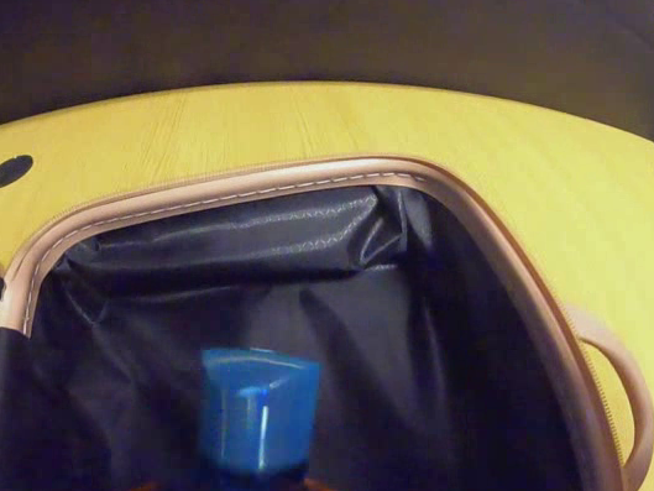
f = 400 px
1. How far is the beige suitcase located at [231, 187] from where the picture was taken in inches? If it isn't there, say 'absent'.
7.4 inches
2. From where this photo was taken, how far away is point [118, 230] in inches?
7.1 inches
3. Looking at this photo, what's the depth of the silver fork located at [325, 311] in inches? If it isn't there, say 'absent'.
absent
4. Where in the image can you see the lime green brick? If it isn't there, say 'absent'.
absent
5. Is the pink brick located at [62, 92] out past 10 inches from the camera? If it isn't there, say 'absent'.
absent
